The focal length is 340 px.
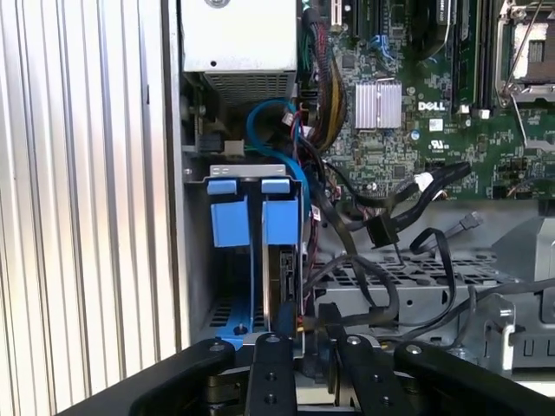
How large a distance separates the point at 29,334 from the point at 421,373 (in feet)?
1.383

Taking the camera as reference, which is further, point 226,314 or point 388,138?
point 388,138

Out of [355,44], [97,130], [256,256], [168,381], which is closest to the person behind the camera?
[168,381]

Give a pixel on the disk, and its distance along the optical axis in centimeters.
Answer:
(279, 221), 20.3 centimeters

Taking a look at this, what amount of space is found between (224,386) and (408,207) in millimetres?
298

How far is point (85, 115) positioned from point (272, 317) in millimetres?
286

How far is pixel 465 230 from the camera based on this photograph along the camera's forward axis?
0.349m

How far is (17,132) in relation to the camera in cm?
34.6

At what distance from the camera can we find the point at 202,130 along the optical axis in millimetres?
222

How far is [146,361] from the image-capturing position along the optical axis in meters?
0.371

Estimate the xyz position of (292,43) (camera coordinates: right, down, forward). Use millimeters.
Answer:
(8, -91, 185)

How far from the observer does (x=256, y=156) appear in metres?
0.265

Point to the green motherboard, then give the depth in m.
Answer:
[451,130], 0.333 m

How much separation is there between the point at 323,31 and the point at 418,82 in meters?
0.127

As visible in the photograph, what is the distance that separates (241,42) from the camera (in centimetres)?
18.4

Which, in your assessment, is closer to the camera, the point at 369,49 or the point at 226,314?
the point at 226,314

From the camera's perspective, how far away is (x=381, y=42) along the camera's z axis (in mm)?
311

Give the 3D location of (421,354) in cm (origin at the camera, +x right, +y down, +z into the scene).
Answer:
(4.2, 4.2, 10.0)

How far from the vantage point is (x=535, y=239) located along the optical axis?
26.6 centimetres
